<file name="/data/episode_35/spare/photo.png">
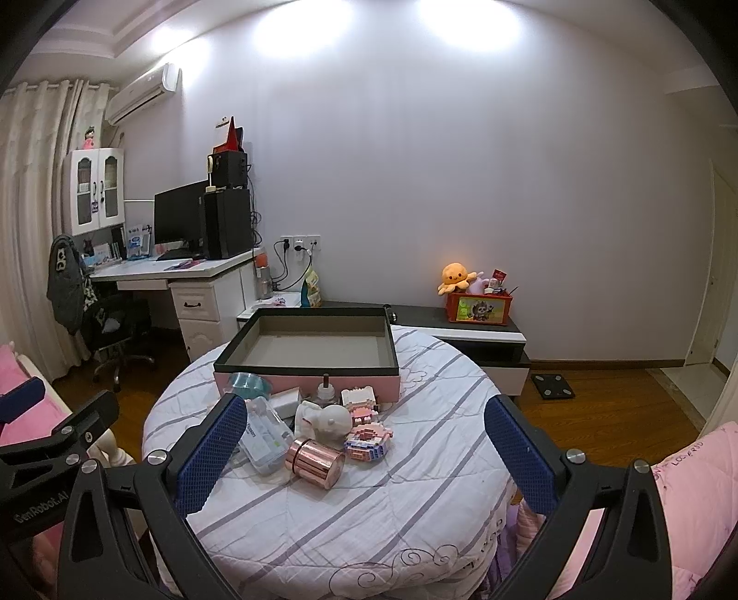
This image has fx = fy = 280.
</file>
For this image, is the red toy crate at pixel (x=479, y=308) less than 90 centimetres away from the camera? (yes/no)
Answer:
No.
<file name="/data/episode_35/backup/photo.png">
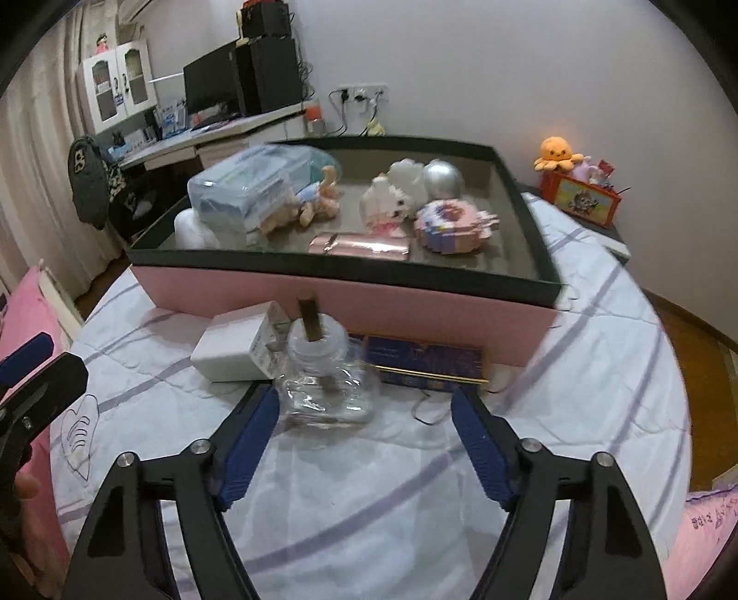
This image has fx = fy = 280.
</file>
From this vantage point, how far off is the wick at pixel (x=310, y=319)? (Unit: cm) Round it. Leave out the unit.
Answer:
10
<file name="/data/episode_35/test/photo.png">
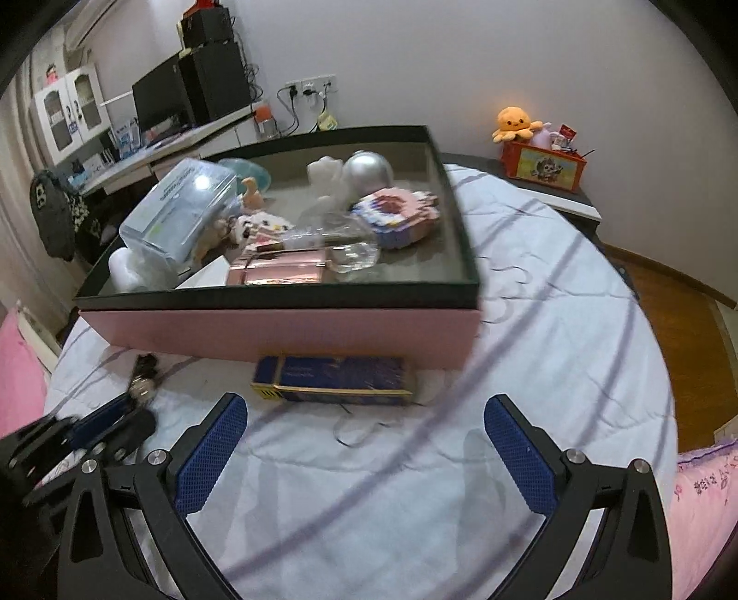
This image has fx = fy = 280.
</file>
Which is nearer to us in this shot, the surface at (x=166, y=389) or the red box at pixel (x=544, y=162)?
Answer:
surface at (x=166, y=389)
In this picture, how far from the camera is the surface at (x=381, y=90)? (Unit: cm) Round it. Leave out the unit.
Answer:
92
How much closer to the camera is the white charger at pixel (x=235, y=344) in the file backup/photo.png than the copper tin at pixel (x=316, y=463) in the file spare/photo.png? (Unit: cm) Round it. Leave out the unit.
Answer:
13
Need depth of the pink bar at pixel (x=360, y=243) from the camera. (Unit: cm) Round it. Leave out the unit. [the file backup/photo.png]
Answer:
14
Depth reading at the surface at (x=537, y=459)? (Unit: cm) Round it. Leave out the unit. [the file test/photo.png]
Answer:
6
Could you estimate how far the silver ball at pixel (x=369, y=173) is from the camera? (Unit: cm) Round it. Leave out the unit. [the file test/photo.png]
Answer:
20
